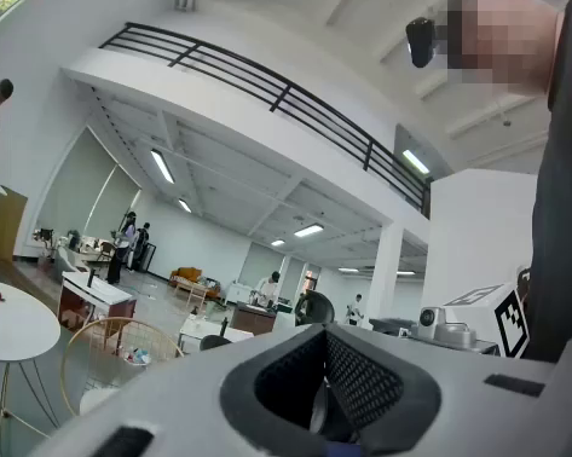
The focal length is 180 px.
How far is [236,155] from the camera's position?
2708 millimetres

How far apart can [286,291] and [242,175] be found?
3908 millimetres

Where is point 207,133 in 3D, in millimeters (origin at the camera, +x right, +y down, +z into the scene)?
(-1142, -1331, 2418)

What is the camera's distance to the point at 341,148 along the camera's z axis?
239.6 centimetres

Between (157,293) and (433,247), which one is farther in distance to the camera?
(157,293)

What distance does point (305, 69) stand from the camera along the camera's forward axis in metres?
2.574

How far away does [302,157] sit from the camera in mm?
1983

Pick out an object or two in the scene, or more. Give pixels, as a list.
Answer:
- gold chair [117, 354]

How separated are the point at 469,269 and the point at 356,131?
2786 mm

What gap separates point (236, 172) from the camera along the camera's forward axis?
3.194 m

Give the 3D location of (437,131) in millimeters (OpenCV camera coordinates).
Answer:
(3840, -2679, 3474)

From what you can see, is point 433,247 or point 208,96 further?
point 433,247

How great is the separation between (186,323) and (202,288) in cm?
360.2

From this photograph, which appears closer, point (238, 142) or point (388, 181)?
point (238, 142)

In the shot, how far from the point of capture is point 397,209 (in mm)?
2358

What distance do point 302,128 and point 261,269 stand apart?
461.9 cm

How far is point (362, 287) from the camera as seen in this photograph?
19.587ft

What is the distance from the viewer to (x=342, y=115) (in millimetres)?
2489
